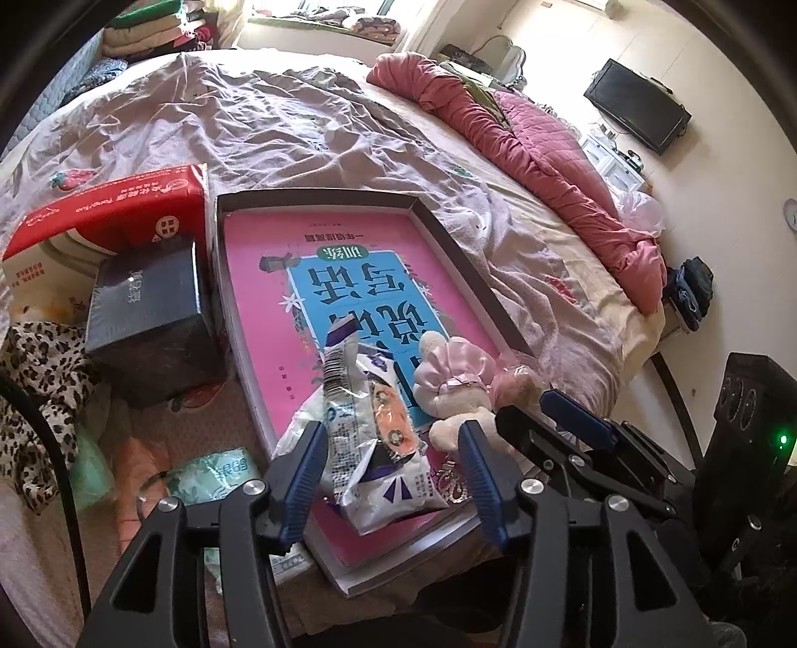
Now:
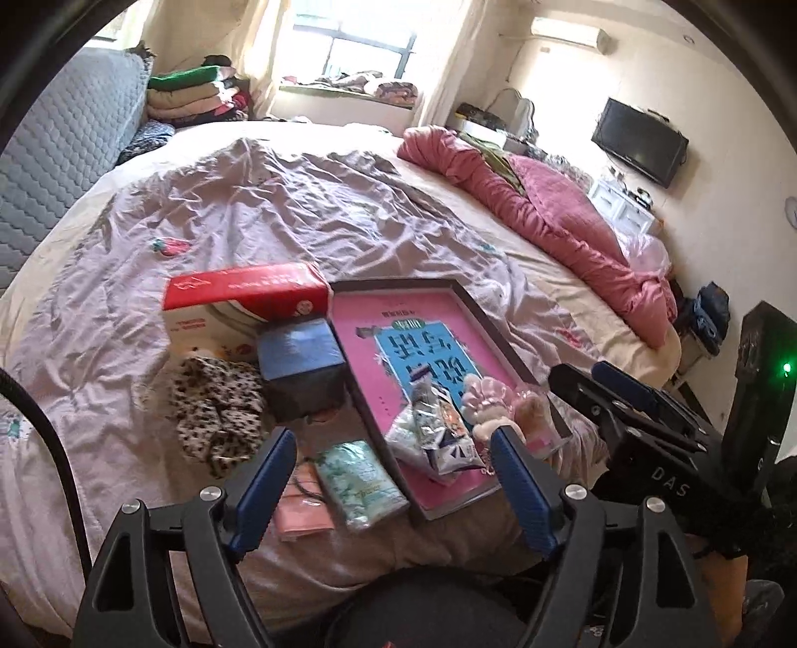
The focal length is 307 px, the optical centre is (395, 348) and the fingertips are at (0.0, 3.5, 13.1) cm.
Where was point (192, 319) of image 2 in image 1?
[31, 266]
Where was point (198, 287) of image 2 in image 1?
[45, 220]
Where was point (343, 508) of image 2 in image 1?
[207, 571]
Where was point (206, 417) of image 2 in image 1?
[15, 421]
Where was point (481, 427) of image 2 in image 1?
[444, 425]
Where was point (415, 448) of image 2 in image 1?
[323, 471]
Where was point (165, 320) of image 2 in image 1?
[6, 273]
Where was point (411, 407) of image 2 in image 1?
[323, 391]
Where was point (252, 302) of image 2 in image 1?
[93, 228]
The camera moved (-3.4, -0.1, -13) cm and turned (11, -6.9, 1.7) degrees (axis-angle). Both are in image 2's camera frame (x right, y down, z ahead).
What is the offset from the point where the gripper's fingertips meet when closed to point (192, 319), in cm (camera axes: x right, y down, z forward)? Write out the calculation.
Match in image 1: (31, 266)
Lens distortion: too large to triangulate
Depth by eye: about 24.1 cm
Right of the camera: about -19.1 cm
Down from the camera: about -2.7 cm
Offset = (right, down, depth) - fingertips = (-19.1, -2.7, 24.1) - (0.0, 3.5, 13.1) = (-19.1, -6.2, 11.0) cm
Is that point where the fingertips would close? no
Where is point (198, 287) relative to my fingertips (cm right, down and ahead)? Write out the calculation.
Match in image 1: (45, 220)
Lens distortion: too large to triangulate
Depth by eye: about 25.5 cm
Right of the camera: about -19.6 cm
Down from the camera: about -6.1 cm
Offset = (right, down, depth) - fingertips = (-19.6, -6.1, 25.5) - (0.0, 3.5, 13.1) = (-19.6, -9.6, 12.4) cm
Is that point where the fingertips would close? no
